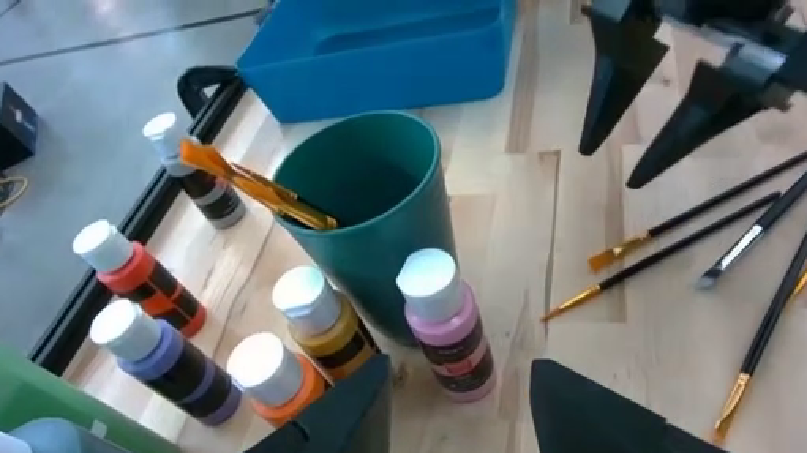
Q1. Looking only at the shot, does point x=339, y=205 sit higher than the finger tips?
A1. Yes

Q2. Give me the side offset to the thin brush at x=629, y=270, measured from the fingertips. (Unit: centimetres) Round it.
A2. 12 centimetres to the right

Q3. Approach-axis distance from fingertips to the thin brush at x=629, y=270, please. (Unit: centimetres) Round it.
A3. Around 20 centimetres

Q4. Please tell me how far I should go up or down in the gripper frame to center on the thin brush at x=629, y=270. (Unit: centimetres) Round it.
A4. 4 centimetres down

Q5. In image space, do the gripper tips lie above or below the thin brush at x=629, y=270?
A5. Below

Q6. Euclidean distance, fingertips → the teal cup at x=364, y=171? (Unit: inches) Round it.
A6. Around 8 inches

